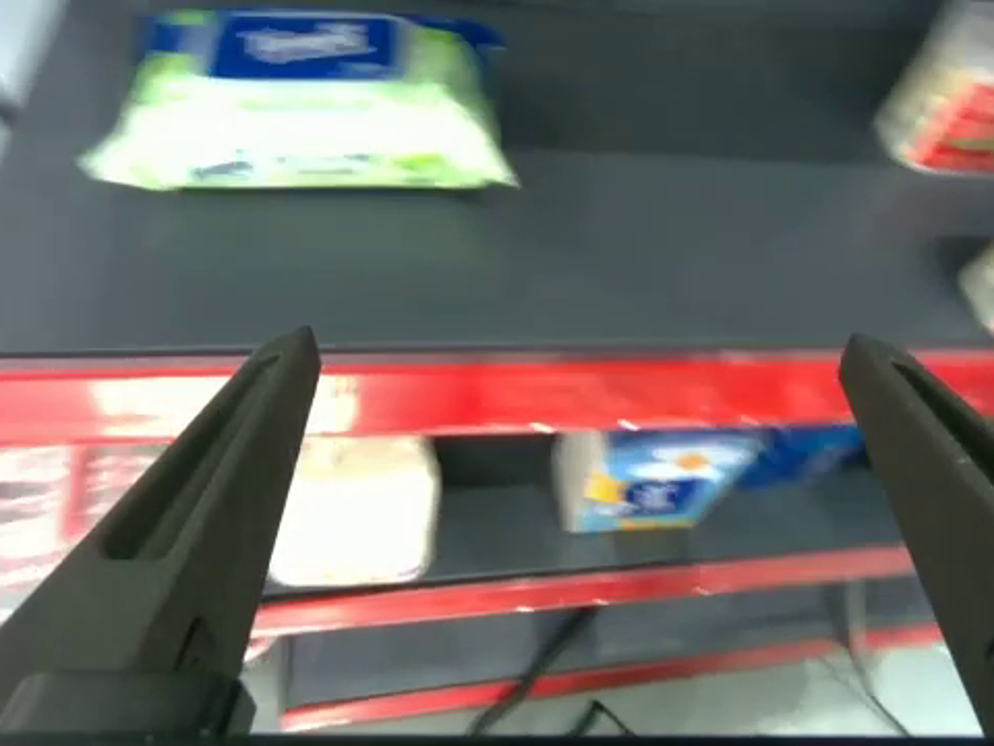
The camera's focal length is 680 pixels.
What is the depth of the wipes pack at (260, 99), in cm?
34.6
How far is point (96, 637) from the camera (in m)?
0.068
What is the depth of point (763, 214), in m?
0.410
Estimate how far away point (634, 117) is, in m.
0.444
